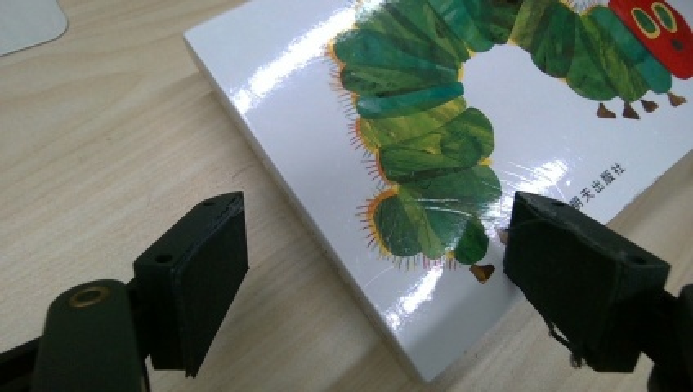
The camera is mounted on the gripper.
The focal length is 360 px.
How far from the camera would you say pixel (x=496, y=66) is? No need to be exact. Say it as you would aloud.
=> Four inches.
What's the depth of pixel (x=157, y=142) in this frame? No need to be exact. Say it as you would aloud.
=> Five inches.
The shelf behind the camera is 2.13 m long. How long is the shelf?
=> The shelf is 2.13 m long.
Say the depth of the caterpillar book located at (x=458, y=123). No need to be exact. Say it as you would aloud.
=> Four inches.
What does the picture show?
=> A white book with a green, red-headed caterpillar on its cover lies on a light wooden surface, with an open black gripper in front of it.
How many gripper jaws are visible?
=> There are two gripper jaws visible.
How far is the caterpillar book located at (x=458, y=123) located from pixel (x=502, y=311)? No need to be exact. Say it as you would aloud.
=> Two inches.
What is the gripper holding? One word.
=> Nothing
